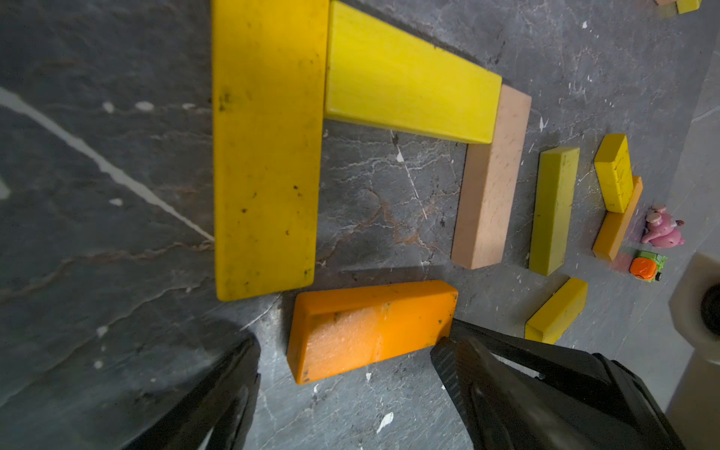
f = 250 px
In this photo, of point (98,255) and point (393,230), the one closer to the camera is point (98,255).
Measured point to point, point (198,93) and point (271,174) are 30 millimetres apart.
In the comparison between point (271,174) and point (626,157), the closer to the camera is point (271,174).
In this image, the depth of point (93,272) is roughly 67 millimetres.
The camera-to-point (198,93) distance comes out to 71 millimetres.
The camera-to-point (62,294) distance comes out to 65 millimetres.
